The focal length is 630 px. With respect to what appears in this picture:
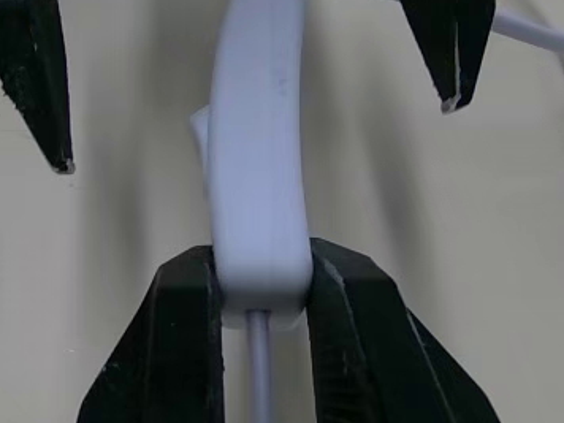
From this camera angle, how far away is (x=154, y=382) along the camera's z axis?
0.065 metres

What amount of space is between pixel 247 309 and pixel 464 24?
0.061 m

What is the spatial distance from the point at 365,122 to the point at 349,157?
0.63 inches

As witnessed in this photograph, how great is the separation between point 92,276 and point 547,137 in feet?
0.529

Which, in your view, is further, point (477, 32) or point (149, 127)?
point (149, 127)

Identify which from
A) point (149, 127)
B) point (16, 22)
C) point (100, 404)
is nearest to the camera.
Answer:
point (100, 404)

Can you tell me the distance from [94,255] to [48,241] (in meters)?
0.014

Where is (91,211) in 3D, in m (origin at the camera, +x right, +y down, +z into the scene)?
(-0.057, 0.000, 0.180)

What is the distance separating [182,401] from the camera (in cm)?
6.4

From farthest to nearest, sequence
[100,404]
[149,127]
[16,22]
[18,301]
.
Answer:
[149,127]
[18,301]
[16,22]
[100,404]

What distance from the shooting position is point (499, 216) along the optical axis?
20.9 cm

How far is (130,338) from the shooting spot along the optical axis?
72 mm

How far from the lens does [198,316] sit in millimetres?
73

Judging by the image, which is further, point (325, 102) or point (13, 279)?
point (325, 102)

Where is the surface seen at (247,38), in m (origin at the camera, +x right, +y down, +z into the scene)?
(-0.006, -0.028, 0.102)

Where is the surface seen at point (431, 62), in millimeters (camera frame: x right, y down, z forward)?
(27, -28, 120)

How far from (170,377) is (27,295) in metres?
0.115

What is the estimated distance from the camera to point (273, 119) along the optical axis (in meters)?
0.096

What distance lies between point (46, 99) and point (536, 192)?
6.71 inches

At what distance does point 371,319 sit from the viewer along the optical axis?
7.5 cm

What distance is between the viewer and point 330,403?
0.077m

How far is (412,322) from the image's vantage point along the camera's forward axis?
0.248 ft

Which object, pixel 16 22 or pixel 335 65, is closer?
pixel 16 22
